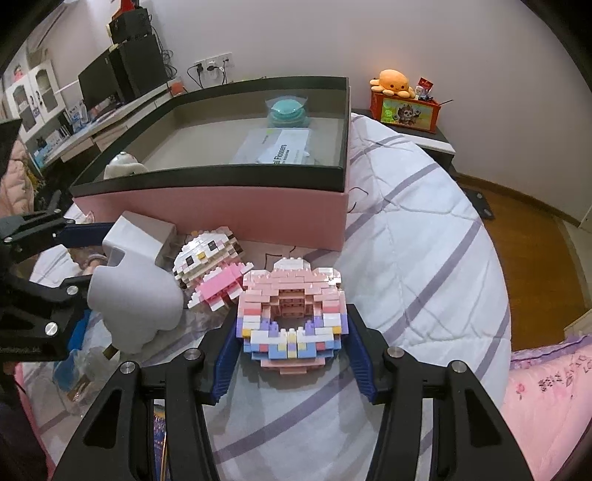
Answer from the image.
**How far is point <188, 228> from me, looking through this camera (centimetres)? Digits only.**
15.3

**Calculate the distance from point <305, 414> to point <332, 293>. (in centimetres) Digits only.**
5.9

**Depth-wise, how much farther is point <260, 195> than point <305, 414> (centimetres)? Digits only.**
3.0

